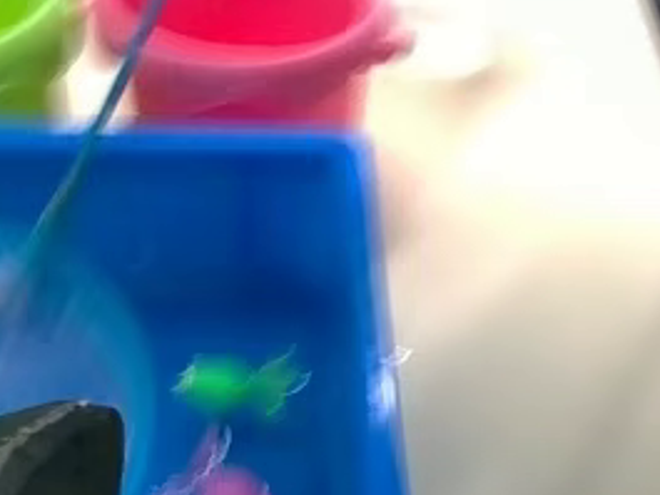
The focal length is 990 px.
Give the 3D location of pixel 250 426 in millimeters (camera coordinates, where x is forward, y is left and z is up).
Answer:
(302, 25, -56)

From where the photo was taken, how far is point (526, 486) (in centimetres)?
31.6

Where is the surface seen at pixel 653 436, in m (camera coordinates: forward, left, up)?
(0.339, -0.117, -0.068)

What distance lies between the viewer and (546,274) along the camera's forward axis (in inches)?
16.25

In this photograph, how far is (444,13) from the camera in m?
0.49

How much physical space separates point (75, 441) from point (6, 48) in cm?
30.3

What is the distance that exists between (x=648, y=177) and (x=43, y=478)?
1.446 ft

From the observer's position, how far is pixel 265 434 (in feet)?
0.99

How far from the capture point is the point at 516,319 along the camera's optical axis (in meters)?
0.39

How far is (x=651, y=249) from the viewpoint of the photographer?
1.405ft

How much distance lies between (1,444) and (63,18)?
32.9 cm

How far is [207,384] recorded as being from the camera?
31.3 centimetres

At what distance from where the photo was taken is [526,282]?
1.335 ft

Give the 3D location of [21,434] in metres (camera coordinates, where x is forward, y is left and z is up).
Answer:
(0.080, 0.025, -0.015)

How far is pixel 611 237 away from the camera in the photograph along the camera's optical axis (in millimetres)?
436
